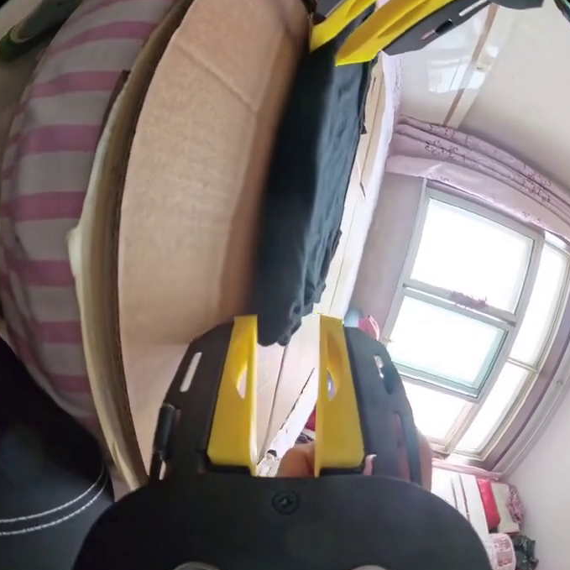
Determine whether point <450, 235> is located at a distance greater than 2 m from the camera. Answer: yes
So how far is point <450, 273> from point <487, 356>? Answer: 1.44 m
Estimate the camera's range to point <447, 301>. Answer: 2.77 m
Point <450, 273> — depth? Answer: 2.74 m
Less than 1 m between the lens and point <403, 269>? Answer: no
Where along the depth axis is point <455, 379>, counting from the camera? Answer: 2.91 m
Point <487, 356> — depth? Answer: 2.65 m
